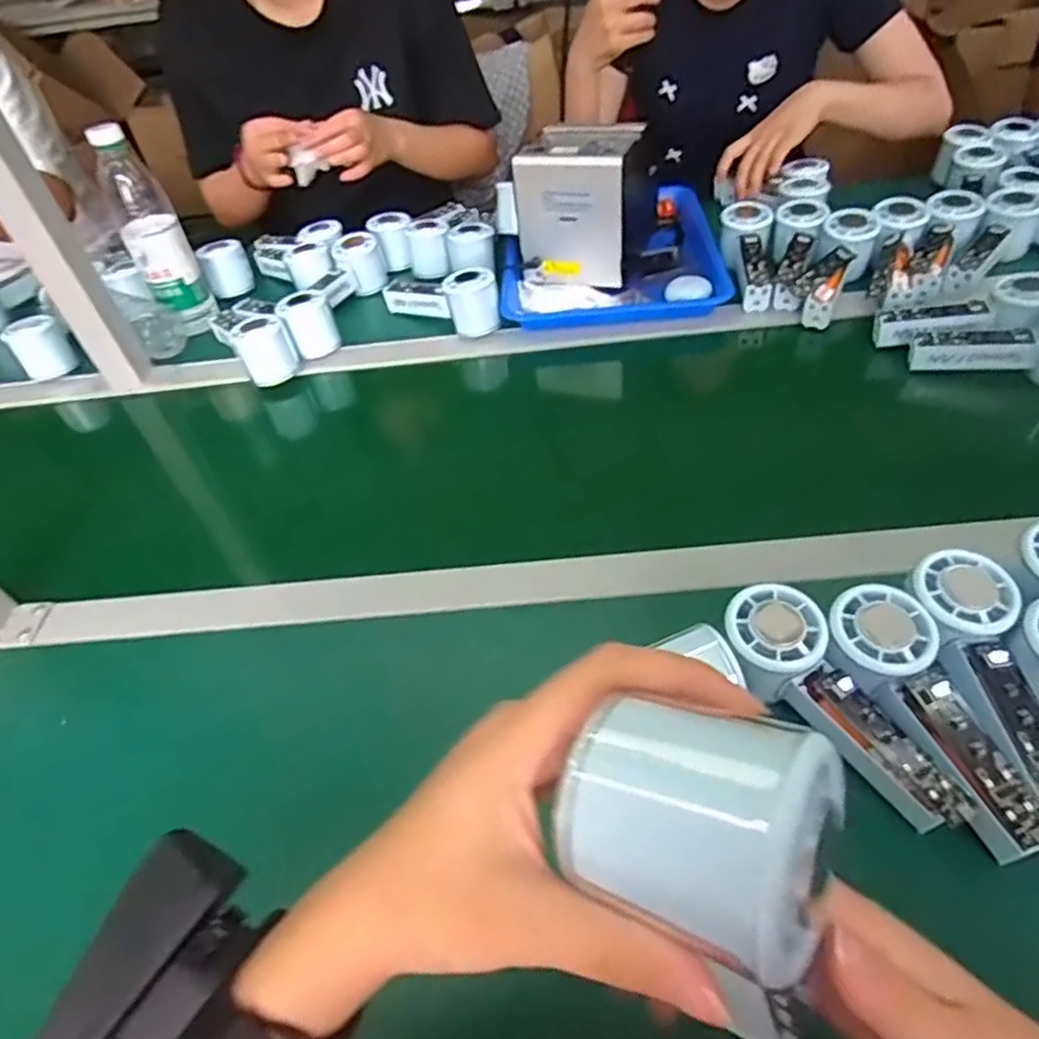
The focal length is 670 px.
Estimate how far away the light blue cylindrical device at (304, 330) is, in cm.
76.6
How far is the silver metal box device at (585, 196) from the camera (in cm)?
78.4
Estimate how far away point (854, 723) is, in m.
0.373
